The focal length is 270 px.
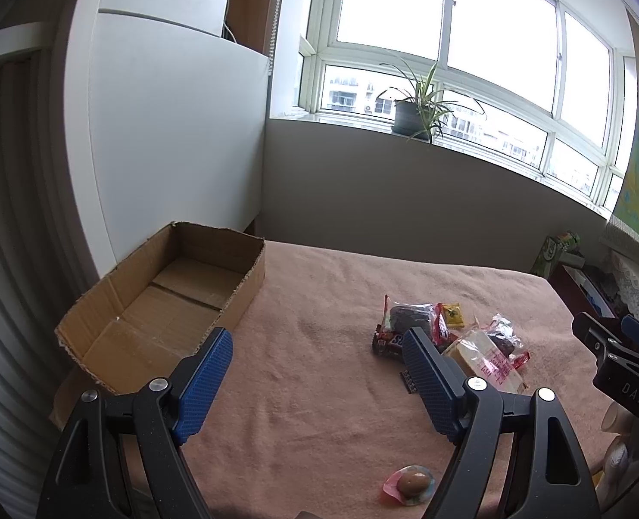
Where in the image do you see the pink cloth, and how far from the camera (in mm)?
[314,404], 232 mm

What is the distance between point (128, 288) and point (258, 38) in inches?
29.31

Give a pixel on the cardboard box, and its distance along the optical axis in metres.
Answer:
[168,292], 0.321 metres

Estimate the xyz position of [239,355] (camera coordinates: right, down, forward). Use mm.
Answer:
(-87, 105, 269)

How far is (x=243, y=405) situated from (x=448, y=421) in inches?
8.41

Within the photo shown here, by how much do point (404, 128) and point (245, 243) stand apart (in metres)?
0.697

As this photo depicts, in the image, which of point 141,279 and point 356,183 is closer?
point 141,279

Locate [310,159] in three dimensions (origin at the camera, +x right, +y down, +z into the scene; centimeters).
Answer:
(-2.7, -30.7, 77.6)

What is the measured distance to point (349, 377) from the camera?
26.3 centimetres

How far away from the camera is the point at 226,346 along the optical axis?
0.105 metres

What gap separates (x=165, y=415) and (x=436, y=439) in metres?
0.251

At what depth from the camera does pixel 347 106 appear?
52.62 inches

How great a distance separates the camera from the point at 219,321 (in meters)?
0.235

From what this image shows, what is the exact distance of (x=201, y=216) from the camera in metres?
0.495

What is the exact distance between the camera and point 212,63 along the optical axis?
36.7 centimetres

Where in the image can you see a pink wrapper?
[410,484]

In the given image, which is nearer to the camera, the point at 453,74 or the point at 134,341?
the point at 134,341

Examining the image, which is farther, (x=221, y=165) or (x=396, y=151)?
(x=396, y=151)

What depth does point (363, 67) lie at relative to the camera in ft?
3.875

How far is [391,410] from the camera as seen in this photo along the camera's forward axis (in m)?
0.230
